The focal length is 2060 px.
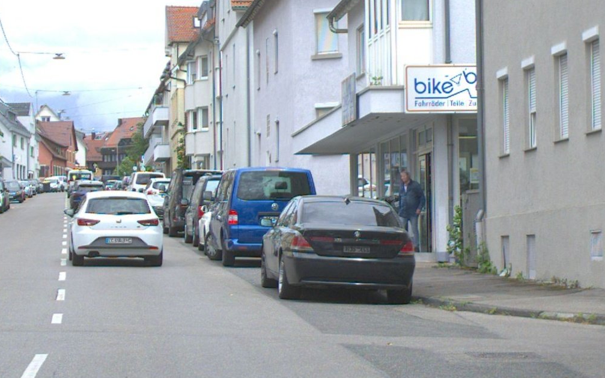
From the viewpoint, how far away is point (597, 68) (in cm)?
2884

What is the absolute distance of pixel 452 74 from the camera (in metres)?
40.6

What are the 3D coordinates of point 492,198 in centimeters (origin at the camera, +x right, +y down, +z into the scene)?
(345, 17, 3755)

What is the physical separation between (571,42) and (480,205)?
8.29 m

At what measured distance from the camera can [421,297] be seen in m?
29.3

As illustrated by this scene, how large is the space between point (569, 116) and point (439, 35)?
1137 centimetres

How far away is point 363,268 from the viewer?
2833 cm

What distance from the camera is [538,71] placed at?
3266cm

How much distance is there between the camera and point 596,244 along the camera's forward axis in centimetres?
2883

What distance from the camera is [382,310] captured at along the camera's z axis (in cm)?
2690

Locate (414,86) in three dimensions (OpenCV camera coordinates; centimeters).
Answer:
(220, -201, 4072)

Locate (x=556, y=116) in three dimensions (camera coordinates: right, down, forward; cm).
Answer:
(387, -109, 3145)

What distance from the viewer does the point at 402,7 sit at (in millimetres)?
42481

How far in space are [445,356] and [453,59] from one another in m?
22.9

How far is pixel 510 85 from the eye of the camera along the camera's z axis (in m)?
34.8
